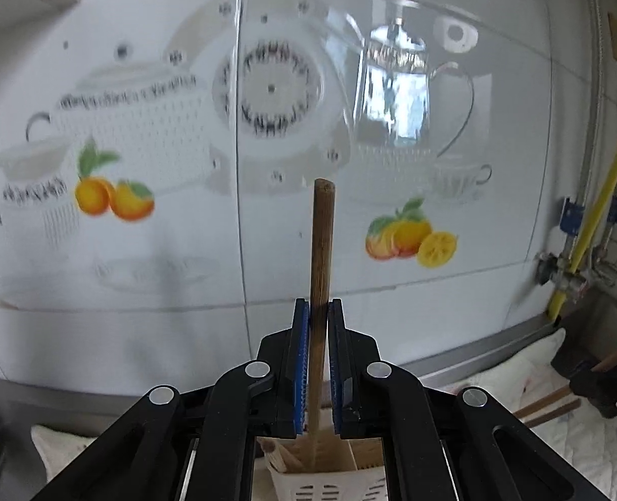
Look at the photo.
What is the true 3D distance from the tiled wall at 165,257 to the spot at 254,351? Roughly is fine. 12 centimetres
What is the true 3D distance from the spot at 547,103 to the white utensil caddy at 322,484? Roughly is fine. 43 centimetres
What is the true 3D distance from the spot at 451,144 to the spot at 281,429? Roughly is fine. 25 centimetres
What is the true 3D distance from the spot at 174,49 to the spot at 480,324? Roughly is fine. 42 centimetres
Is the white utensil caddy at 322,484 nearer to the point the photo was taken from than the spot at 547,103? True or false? true
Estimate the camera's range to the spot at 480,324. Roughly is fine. 34 centimetres
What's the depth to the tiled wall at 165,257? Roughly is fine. 21 centimetres
